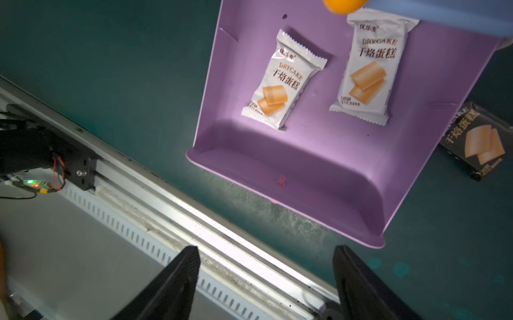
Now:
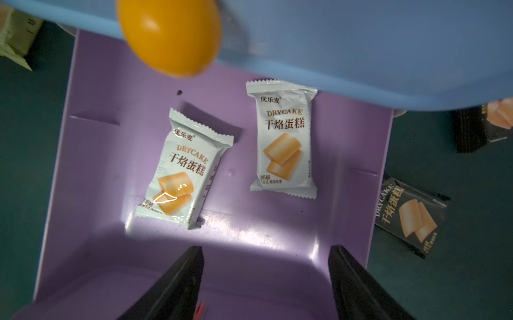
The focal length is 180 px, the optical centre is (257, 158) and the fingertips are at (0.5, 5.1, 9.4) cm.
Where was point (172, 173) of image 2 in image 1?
[273, 85]
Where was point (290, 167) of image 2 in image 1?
[370, 93]
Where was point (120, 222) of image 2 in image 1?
[229, 118]
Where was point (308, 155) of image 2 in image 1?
[390, 84]
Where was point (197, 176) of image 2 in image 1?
[291, 89]
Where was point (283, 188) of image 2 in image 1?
[358, 111]
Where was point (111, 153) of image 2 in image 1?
[231, 63]
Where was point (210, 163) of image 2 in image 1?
[304, 81]
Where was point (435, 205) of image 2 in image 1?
[511, 132]
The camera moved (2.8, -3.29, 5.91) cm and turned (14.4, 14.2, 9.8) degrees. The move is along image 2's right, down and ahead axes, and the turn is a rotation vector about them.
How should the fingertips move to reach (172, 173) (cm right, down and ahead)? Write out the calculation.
Match in image 1: (273, 85)
Lens distortion: small
With the camera's turn undone = (273, 85) rotated by (-14.4, -14.2, -9.8) degrees = (220, 135)
Disparity in x = 220 - 172 = 48 px
Pixels from centre = 220 - 257 = -37 px
Depth = (focal length · move right - pixels from centre · move ahead) / disparity = (180 · 2.8 - (-37) · 5.91) / 48 = (504 - (-218.67)) / 48 = 722.67 / 48 = 15.1 cm
Right of the camera = (x - centre x) · depth / focal length = (172 - 257) · 15.1 / 180 = -7.1 cm
Down from the camera = (y - centre y) · depth / focal length = (173 - 158) · 15.1 / 180 = 1.3 cm
From the fingertips = (right, down, depth) - fingertips = (-7.1, 1.3, 15.1) - (0.5, 5.1, 9.4) = (-7.6, -3.8, 5.7) cm
Between the fingers? no
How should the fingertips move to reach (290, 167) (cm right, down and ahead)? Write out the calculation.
Match in image 1: (370, 93)
Lens distortion: small, but non-square pixels can throw off triangulation
Estimated depth ≈ 15.4 cm
Right of the camera = (x - centre x) · depth / focal length = (290 - 257) · 15.4 / 180 = 2.8 cm
Down from the camera = (y - centre y) · depth / focal length = (167 - 158) · 15.4 / 180 = 0.8 cm
From the fingertips = (right, down, depth) - fingertips = (2.8, 0.8, 15.4) - (0.5, 5.1, 9.4) = (2.3, -4.3, 6.0) cm
Between the fingers? no
